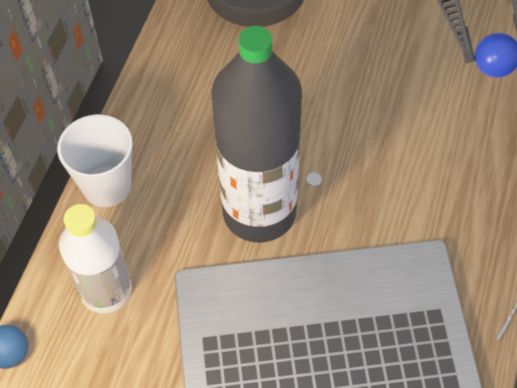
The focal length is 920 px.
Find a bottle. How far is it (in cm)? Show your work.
Position in the image: (94, 260)
Endpoints: (68, 269), (119, 247)
Apparent size = √((119 - 68)² + (269 - 247)²) = 56 px
Physical size ≈ 5.6 cm
Depth = focal length × physical size / apparent size = 920 × 5.6 / 56 = 92.0 cm
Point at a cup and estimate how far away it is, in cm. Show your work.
Position in the image: (98, 155)
Endpoints: (94, 115), (94, 204)
Apparent size = 204 - 115 = 89 px
Physical size ≈ 10.7 cm
Depth = focal length × physical size / apparent size = 920 × 10.7 / 89 = 110.6 cm
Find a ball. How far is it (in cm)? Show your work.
Position in the image: (497, 55)
Endpoints: (495, 33), (495, 77)
Apparent size = 77 - 33 = 44 px
Physical size ≈ 4.1 cm
Depth = focal length × physical size / apparent size = 920 × 4.1 / 44 = 85.7 cm
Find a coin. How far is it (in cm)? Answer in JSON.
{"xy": [313, 179], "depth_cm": 111.4}
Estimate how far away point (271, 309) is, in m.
1.018
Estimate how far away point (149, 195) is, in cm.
110.8
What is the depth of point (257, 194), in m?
0.977
